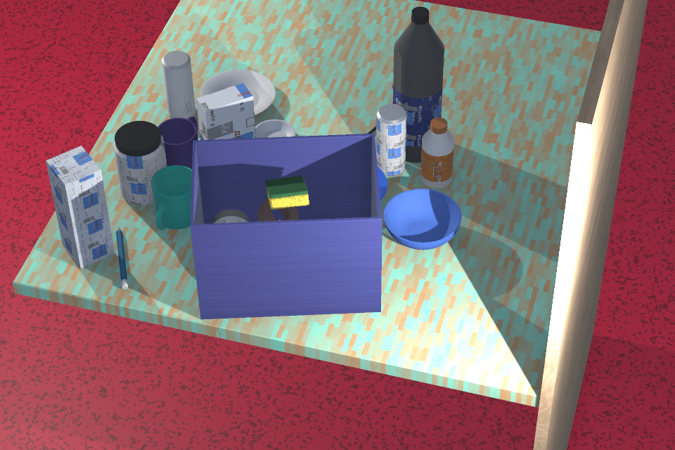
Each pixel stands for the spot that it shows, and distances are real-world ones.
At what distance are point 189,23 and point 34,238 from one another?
108.3 centimetres

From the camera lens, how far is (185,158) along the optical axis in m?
2.75

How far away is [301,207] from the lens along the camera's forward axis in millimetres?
2653

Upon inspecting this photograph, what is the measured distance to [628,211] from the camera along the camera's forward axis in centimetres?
402.0

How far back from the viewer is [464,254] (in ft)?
8.70

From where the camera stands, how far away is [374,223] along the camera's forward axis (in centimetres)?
241.0

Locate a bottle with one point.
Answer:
(437, 155)

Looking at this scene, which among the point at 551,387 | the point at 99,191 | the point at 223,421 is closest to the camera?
the point at 551,387

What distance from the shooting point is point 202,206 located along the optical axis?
2640 mm

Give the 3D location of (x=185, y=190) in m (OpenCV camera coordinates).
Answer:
(-0.270, -0.062, 2.740)

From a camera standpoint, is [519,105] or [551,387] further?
[519,105]

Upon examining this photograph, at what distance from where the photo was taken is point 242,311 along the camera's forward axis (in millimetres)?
2544

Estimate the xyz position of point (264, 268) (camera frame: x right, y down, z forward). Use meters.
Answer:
(-0.117, 0.071, 2.473)

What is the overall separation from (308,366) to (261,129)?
0.95 meters

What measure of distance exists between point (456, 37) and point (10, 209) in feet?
4.96

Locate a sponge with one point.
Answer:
(287,193)

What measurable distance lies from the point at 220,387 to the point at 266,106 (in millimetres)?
950

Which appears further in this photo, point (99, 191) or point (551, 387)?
point (99, 191)

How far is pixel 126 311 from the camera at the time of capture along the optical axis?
2.58 metres
